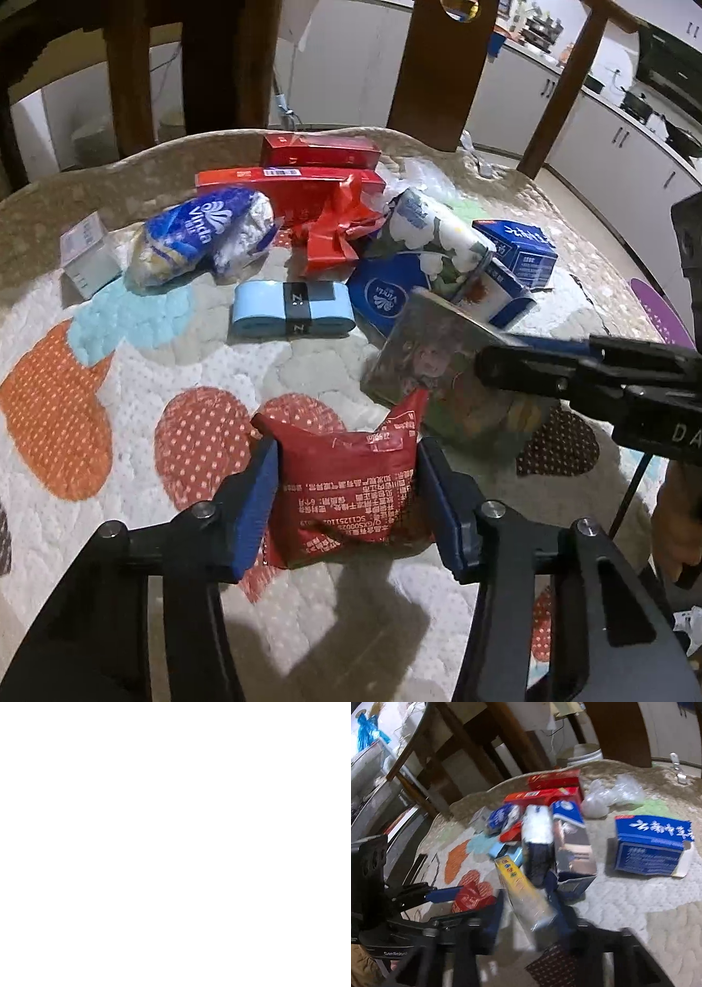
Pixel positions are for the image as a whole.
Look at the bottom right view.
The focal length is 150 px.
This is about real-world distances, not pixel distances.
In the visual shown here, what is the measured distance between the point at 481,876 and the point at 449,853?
17.6 cm

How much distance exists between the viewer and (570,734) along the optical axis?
1.061m

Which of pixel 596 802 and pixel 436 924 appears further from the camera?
pixel 596 802

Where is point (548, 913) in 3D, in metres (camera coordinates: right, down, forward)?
(0.015, 0.048, 0.095)

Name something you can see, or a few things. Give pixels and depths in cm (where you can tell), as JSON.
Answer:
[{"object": "blue carton", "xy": [649, 844], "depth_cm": 9.4}, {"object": "clear plastic bag", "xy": [610, 795]}]

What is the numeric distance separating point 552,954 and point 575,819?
132 mm

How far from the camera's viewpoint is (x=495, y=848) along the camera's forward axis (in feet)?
0.733

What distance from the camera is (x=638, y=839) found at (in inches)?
3.95

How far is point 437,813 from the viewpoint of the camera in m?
0.526

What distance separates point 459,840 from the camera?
1.219 feet

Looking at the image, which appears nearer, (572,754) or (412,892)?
(412,892)

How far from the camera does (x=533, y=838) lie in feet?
0.389

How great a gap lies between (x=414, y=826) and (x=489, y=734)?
48.8 centimetres

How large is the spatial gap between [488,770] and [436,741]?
220 millimetres

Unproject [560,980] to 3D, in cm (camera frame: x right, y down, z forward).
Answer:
(2.9, 11.6, 8.6)

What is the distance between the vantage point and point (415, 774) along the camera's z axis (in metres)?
0.455

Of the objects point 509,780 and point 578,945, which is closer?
point 578,945

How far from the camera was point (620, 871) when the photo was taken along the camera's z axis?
0.133 m
